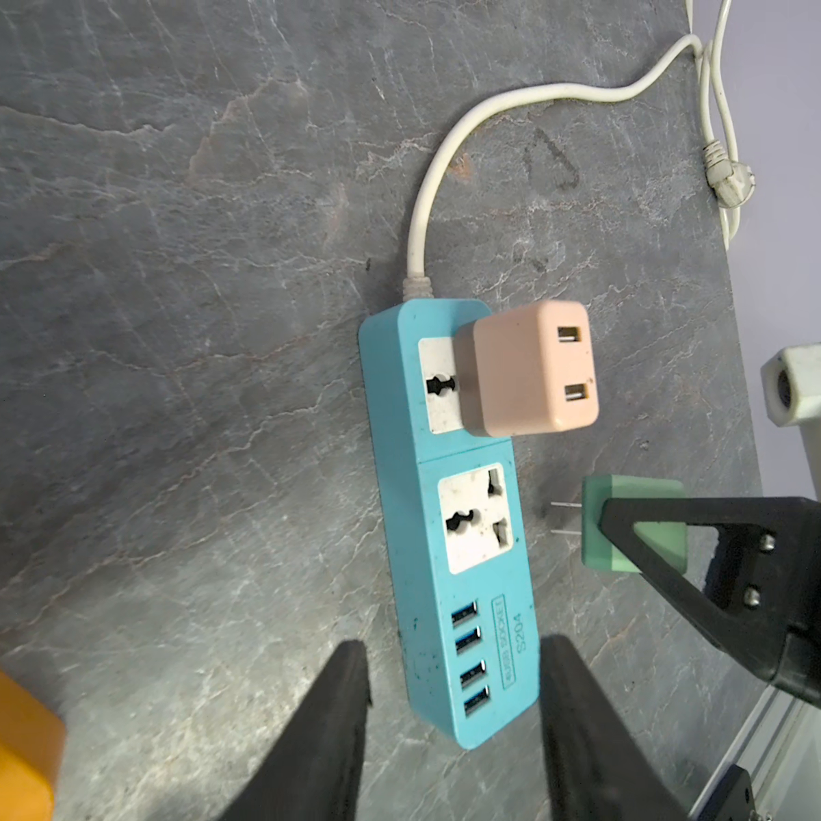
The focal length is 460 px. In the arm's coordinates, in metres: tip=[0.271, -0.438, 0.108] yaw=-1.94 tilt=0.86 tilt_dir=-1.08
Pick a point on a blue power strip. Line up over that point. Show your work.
Blue power strip: at (466, 449)
Spot straight below the gripper: (285, 588)
Offset right in the picture ≈ 0.057 m
Offset up in the picture ≈ 0.047 m
Picture right, in the arm's axes = (cos(yaw), sin(yaw)) = (cos(-1.94), sin(-1.94)) = (-0.361, -0.933)
Picture up, in the arm's axes = (-sin(yaw), cos(yaw)) = (0.933, -0.361)
Move = offset right × picture right + offset up × picture up = 0.057 × (-0.361, -0.933) + 0.047 × (0.933, -0.361) = (0.023, -0.070) m
Target = tip + move = (0.271, -0.438) + (0.023, -0.070) = (0.294, -0.508) m
Distance to move = √(0.023² + (-0.070)²) = 0.074 m
Lined up already (within 0.02 m)? 0.074 ≥ 0.02, so no
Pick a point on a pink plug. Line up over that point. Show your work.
Pink plug: at (533, 370)
Spot straight below the gripper: (285, 588)
Offset right in the picture ≈ 0.051 m
Offset up in the picture ≈ 0.068 m
Picture right, in the arm's axes = (cos(yaw), sin(yaw)) = (cos(-1.94), sin(-1.94)) = (-0.361, -0.933)
Picture up, in the arm's axes = (-sin(yaw), cos(yaw)) = (0.933, -0.361)
Move = offset right × picture right + offset up × picture up = 0.051 × (-0.361, -0.933) + 0.068 × (0.933, -0.361) = (0.045, -0.072) m
Target = tip + move = (0.271, -0.438) + (0.045, -0.072) = (0.316, -0.510) m
Distance to move = √(0.045² + (-0.072)²) = 0.085 m
Lined up already (within 0.02 m)? 0.085 ≥ 0.02, so no
